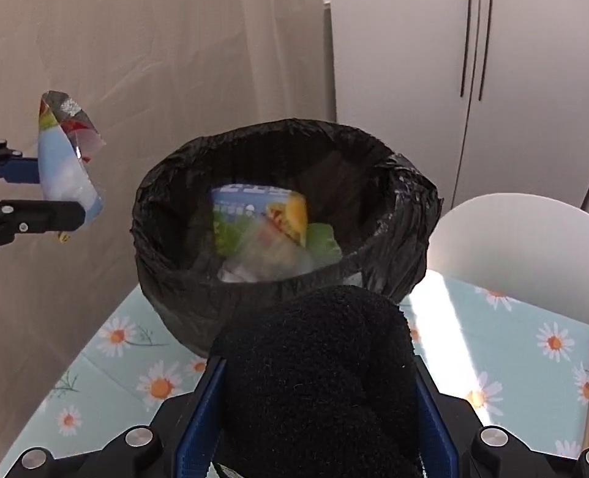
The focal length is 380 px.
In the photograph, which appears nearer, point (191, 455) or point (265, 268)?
point (191, 455)

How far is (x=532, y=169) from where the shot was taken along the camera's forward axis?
1121 millimetres

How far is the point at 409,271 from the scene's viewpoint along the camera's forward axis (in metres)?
0.263

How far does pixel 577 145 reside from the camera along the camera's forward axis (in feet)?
3.170

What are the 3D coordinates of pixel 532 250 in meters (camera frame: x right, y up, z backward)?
(0.328, -0.010, -0.445)

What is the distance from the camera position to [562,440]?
27.0cm

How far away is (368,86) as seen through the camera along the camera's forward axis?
4.162 ft

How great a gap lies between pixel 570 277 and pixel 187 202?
501 millimetres

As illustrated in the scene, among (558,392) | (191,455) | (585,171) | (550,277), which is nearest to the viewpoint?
(191,455)

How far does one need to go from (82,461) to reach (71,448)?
0.377 meters

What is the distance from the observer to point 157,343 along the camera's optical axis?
1.384 ft

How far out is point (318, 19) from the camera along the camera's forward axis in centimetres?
110.9

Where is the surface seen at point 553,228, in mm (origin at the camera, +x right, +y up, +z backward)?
(354, 22, -428)

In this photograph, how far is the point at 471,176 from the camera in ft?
4.212

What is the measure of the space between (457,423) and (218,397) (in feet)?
0.214

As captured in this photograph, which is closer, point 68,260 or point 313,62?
point 68,260

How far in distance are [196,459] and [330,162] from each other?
14.30 inches

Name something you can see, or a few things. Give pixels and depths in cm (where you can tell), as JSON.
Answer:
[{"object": "black sock", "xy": [319, 415], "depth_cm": 8.6}, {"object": "daisy tablecloth", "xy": [117, 384], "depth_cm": 38.4}, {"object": "bin", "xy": [172, 256]}, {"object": "white chair", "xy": [545, 256], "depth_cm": 43.6}]
